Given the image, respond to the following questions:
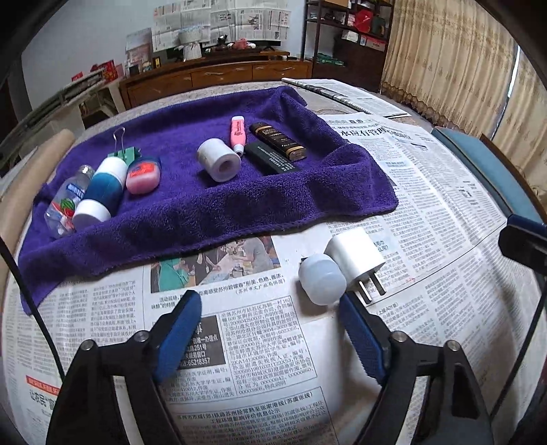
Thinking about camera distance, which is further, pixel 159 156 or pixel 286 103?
pixel 286 103

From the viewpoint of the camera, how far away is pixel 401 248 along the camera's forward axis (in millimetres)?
144

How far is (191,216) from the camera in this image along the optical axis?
0.118m

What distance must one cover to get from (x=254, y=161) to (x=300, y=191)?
0.077m

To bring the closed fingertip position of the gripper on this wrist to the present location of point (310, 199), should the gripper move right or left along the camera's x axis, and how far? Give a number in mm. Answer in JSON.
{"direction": "right", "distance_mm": 28}

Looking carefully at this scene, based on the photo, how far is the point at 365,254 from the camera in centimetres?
11.1

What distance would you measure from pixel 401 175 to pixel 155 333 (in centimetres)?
26.2

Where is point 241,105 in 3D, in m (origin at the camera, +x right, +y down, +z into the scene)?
(-0.039, -0.182, 0.247)

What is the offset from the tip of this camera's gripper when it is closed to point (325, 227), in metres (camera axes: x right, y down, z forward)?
(0.042, -0.043, 0.022)

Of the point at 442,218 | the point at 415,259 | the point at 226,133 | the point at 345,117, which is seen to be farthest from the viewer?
the point at 345,117

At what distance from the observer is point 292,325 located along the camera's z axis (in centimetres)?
11.2

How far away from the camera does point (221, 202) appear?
0.121m

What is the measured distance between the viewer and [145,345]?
63 mm

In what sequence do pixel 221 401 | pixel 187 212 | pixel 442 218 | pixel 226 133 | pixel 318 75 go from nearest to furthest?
pixel 221 401 < pixel 187 212 < pixel 442 218 < pixel 226 133 < pixel 318 75

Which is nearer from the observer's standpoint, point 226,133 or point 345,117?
point 226,133

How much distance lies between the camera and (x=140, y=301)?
0.374 feet

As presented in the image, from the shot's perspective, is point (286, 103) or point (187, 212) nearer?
point (187, 212)

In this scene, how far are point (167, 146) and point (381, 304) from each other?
0.861ft

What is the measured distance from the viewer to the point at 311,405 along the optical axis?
0.277ft

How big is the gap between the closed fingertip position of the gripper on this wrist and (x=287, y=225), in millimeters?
47

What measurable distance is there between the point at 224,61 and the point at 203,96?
1.651 m

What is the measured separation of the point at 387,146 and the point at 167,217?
0.272m

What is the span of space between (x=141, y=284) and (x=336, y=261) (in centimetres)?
12.6

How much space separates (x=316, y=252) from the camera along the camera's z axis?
0.458 feet

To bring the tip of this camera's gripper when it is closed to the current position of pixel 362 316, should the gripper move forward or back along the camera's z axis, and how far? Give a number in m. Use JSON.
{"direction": "back", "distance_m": 0.046}

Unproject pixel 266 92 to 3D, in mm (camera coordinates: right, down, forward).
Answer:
(-5, -203, 244)

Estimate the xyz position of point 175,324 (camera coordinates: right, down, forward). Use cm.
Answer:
(-4.1, 3.7, 7.9)
